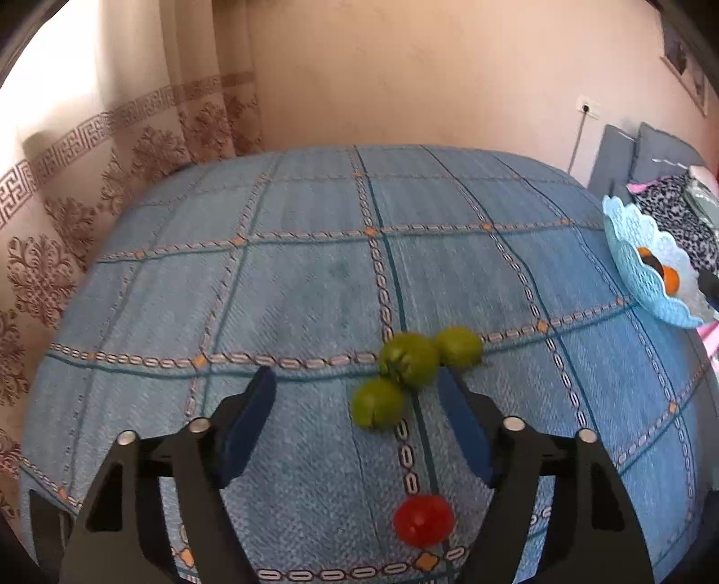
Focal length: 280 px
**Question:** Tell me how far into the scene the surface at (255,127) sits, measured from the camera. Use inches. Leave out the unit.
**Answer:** 34.2

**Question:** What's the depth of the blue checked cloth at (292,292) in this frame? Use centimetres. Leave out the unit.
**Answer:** 20.3

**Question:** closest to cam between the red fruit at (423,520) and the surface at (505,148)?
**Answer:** red fruit at (423,520)

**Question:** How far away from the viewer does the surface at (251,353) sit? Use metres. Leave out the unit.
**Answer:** 0.166

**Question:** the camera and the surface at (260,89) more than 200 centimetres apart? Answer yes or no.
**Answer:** no

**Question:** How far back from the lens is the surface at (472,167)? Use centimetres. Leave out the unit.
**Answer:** 37.7

